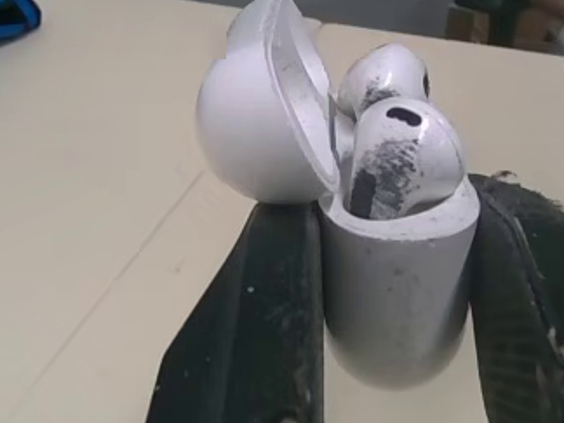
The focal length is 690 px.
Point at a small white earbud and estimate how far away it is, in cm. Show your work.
Pixel: (409, 164)
Opposite edges: (352, 158), (463, 158)
Apparent span = 463 - 352 = 111 px
True span ≈ 1.3 cm
Distance = focal length × true span / apparent span = 690 × 1.3 / 111 = 8.1 cm
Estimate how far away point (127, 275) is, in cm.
31.8
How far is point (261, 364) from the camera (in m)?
0.062
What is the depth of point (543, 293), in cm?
6.6
